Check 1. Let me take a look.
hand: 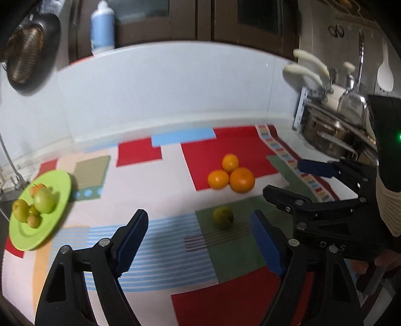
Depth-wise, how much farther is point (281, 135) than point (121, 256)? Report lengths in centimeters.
36.4 cm

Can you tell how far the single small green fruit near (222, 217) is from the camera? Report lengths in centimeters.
18.9 cm

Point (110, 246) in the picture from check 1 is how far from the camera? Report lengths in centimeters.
6.7 cm

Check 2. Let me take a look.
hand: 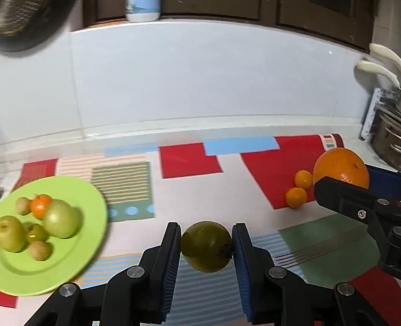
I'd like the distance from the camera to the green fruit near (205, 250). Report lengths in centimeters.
11.1 cm

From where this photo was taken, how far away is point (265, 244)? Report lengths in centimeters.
27.0 cm

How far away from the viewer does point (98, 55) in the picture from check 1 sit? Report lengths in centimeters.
21.8 cm

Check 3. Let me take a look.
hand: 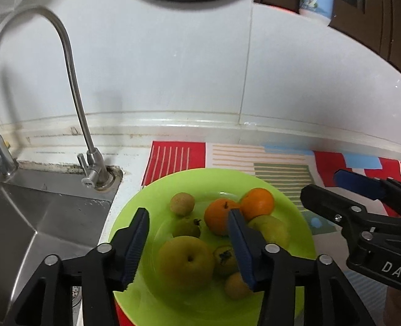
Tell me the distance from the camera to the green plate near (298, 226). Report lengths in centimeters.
19.4 cm

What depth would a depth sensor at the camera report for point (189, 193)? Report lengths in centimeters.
23.4 cm

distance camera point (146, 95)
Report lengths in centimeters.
28.4 cm

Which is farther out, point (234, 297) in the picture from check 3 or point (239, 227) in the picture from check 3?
Point (234, 297) in the picture from check 3

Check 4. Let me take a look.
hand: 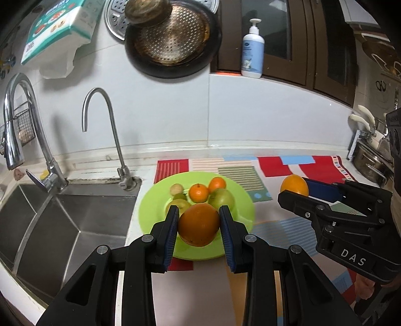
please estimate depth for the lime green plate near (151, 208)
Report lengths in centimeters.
28.5 cm

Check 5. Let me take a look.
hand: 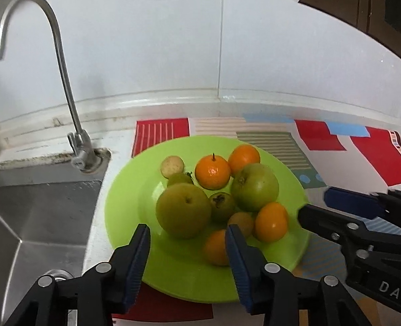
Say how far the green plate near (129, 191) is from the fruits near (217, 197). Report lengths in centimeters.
9.6 cm

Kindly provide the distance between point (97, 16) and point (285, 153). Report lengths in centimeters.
37.2 cm

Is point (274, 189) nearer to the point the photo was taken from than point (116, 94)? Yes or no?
Yes

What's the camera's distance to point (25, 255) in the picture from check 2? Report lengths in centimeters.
22.1 cm

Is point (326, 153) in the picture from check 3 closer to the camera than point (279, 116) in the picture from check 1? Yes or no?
Yes

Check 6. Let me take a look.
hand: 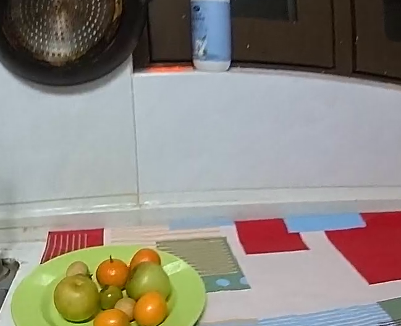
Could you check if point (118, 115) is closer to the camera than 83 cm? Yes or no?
Yes

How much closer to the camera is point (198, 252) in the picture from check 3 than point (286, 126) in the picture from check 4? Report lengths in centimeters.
28.4 cm

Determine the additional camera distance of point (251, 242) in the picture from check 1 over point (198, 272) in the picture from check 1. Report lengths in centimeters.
2.8 cm

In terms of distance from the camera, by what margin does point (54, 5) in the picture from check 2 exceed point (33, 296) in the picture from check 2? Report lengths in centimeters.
6.1 cm

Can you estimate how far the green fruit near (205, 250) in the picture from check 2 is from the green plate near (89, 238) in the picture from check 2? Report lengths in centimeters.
20.2 cm

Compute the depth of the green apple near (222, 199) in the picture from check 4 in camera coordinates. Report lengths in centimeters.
26.5 cm

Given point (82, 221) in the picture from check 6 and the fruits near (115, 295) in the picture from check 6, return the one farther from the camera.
Point (82, 221) in the picture from check 6

